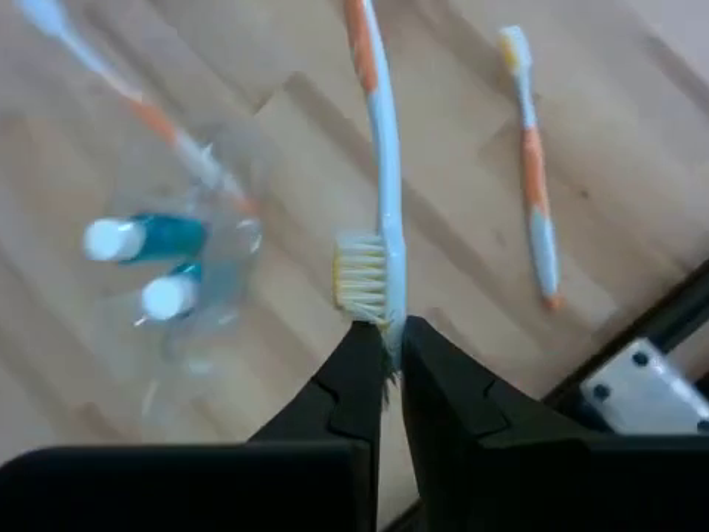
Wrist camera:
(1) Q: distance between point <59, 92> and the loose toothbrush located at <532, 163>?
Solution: Approximately 13.9 inches.
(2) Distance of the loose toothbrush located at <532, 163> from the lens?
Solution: Approximately 12.5 inches.
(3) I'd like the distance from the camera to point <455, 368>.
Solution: Approximately 3.1 inches.
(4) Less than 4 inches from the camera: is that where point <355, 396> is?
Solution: Yes.
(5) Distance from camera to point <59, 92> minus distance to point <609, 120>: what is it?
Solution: Approximately 2.0 inches.
